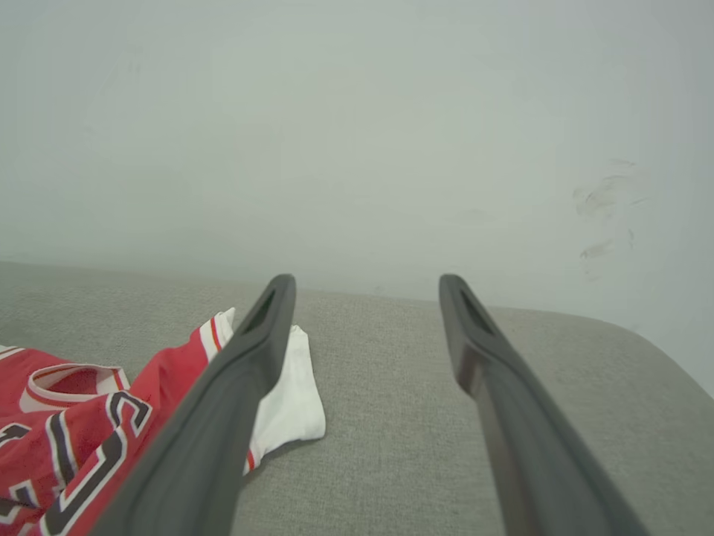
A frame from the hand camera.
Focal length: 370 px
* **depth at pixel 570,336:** 0.395 m
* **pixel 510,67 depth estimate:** 0.494 m
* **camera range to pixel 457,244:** 0.608 m
